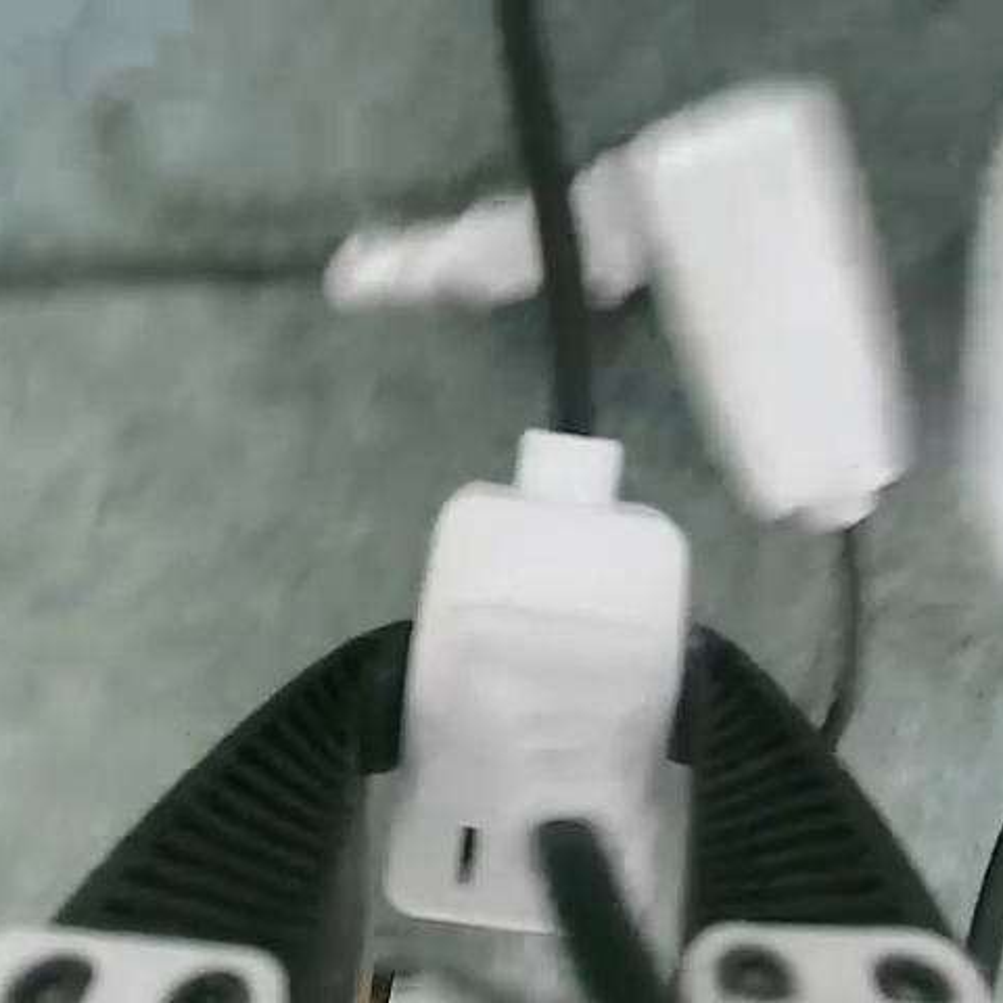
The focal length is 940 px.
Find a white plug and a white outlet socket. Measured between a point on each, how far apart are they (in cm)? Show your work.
White plug: at (454, 255), depth ≈ 12.4 cm
White outlet socket: at (535, 692), depth ≈ 10.9 cm
Gap in the image plane ≈ 5.5 cm
Depth gap = 12.4 - 10.9 = 1.5 cm
Distance = sqrt(gap in the image plane^2 + depth gap^2) = sqrt(5.5^2 + 1.5^2) = 5.7 cm
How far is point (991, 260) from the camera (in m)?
0.136
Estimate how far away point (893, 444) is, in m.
0.120
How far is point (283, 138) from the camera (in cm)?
13.0
